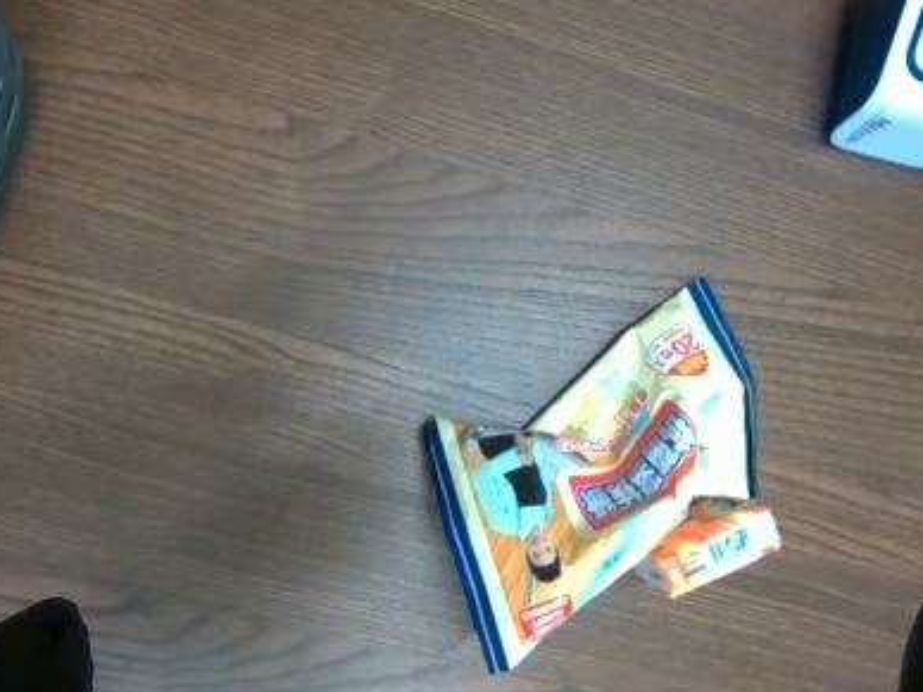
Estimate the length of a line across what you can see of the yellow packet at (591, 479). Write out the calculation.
Physical size: about 19.7 cm
Edges: (455, 553), (753, 394)
Size in pixels = sqrt((753 - 455)^2 + (553 - 394)^2) = 338 px
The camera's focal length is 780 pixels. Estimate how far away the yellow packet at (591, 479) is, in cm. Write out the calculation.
Depth = focal length * physical size / size in pixels = 780 * 19.7 / 338 = 45.5 cm
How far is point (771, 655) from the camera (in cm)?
48.6
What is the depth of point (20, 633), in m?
0.084
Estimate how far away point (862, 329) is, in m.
0.504
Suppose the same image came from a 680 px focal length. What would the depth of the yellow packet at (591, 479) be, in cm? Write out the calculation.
Depth = focal length * physical size / size in pixels = 680 * 19.7 / 338 = 39.6 cm
